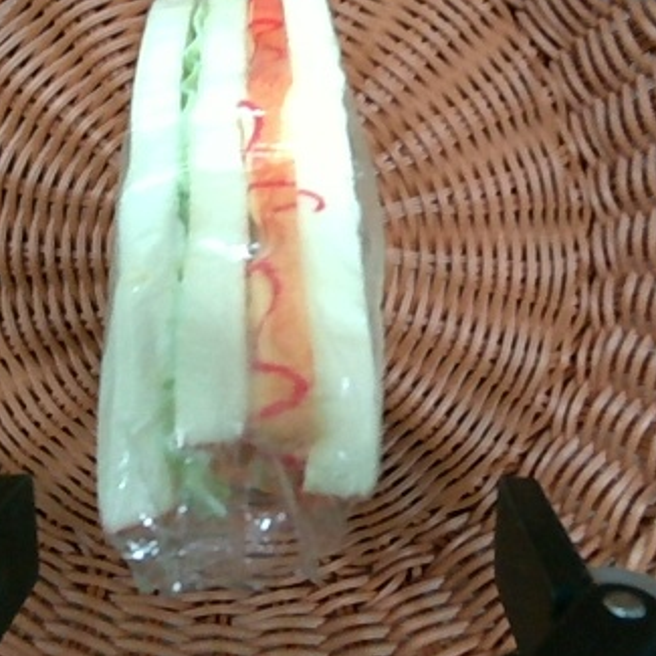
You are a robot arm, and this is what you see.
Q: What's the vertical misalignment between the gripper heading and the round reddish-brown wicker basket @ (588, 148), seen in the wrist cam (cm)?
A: up 6.6
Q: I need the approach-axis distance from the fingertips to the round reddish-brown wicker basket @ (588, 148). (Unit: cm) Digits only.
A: 9.0
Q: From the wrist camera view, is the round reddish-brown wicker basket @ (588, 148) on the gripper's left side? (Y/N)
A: N.
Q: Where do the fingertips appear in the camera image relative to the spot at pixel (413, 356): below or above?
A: Below.
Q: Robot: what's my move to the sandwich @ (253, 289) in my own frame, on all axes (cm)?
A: left 0.2, up 4.5, back 0.8
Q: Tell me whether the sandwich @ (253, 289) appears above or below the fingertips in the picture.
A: Above.
